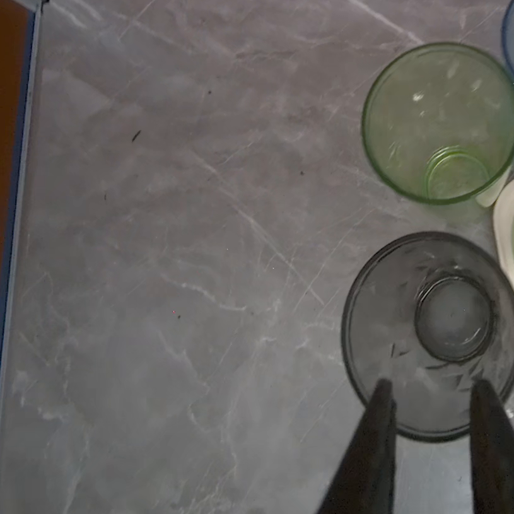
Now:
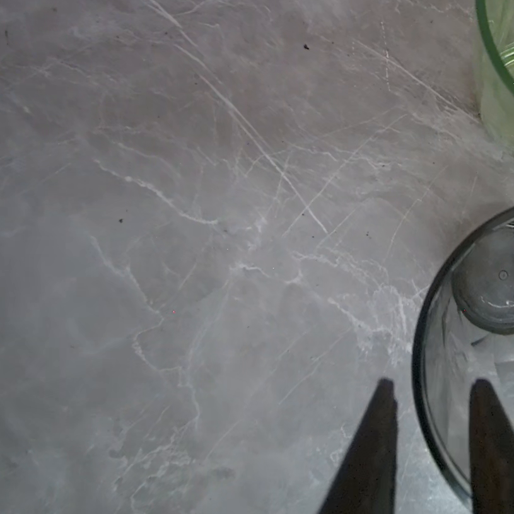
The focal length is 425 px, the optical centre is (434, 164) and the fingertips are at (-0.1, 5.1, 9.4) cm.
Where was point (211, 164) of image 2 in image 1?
[240, 265]
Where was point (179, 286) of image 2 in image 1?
[220, 361]
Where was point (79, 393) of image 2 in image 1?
[148, 457]
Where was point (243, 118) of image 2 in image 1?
[261, 229]
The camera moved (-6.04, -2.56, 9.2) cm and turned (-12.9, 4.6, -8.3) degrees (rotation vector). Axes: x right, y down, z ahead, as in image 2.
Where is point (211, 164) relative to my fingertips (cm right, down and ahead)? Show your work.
In image 1: (240, 265)
Lens distortion: small, but non-square pixels can throw off triangulation
Estimated depth ≈ 25.5 cm
Right of the camera = (x - centre x) × depth / focal length = (211 - 434) × 25.5 / 425 = -13.4 cm
Down from the camera = (y - centre y) × depth / focal length = (164 - 164) × 25.5 / 425 = 0.0 cm
From the fingertips = (right, down, depth) - fingertips = (-13.4, 0.0, 25.5) - (-0.1, 5.1, 9.4) = (-13.3, -5.1, 16.1) cm
Between the fingers? no
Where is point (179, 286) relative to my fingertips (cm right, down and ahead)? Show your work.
In image 1: (220, 361)
Lens distortion: small, but non-square pixels can throw off triangulation
Estimated depth ≈ 25.0 cm
Right of the camera ≈ -14.9 cm
Down from the camera ≈ 6.7 cm
From the fingertips = (right, down, depth) - fingertips = (-14.9, 6.7, 25.0) - (-0.1, 5.1, 9.4) = (-14.8, 1.6, 15.6) cm
Between the fingers? no
